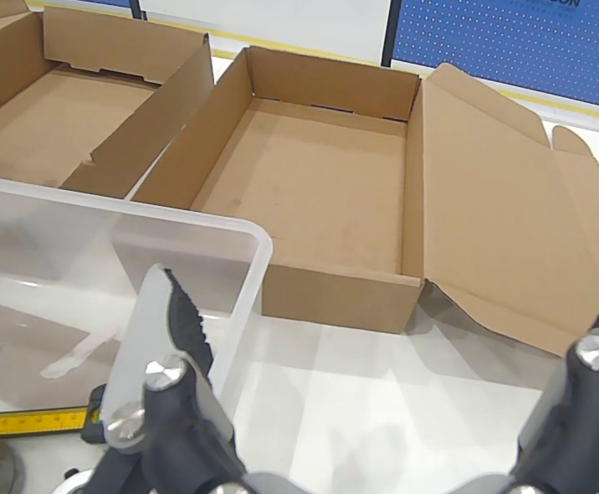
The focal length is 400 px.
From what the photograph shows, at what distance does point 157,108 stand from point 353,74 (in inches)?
8.81

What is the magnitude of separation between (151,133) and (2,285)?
0.183 m

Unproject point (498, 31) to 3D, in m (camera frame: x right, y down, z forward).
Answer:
(1.080, -1.199, 2.013)

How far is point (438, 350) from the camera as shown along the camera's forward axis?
30.0cm

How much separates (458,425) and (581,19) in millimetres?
2468

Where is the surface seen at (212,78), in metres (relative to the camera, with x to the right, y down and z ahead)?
(-0.107, -0.212, 0.529)

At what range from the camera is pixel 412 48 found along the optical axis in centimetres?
223.5

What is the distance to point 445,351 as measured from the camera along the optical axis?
0.981 feet

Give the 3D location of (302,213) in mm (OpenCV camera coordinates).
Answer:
(4, -33, 397)

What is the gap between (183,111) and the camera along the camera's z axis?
478 mm

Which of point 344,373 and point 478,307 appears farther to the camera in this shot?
point 344,373

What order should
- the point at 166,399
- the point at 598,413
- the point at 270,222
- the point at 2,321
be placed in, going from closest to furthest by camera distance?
1. the point at 598,413
2. the point at 166,399
3. the point at 2,321
4. the point at 270,222

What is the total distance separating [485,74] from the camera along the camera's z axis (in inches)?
86.56

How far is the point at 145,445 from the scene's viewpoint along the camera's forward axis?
0.251 ft

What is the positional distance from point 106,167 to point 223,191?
3.90 inches

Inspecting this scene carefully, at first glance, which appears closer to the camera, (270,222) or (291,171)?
(270,222)

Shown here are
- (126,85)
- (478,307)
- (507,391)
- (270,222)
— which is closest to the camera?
(478,307)

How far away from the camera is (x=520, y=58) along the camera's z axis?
6.784 feet

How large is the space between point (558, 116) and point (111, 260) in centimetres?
258.2

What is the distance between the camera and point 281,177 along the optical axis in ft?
1.412

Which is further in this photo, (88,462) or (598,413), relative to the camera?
(88,462)

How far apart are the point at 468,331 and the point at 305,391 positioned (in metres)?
0.139

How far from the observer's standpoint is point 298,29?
236.5cm
